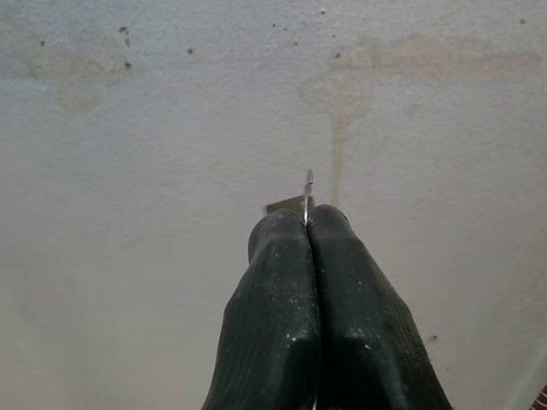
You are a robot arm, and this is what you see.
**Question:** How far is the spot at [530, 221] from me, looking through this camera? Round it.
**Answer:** 38 centimetres.

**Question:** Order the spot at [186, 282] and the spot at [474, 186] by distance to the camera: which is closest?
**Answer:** The spot at [474, 186].

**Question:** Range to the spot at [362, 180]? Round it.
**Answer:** 36 centimetres.

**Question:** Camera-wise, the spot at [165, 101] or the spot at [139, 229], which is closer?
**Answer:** The spot at [165, 101].

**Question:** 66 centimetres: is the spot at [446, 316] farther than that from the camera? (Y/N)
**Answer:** N.

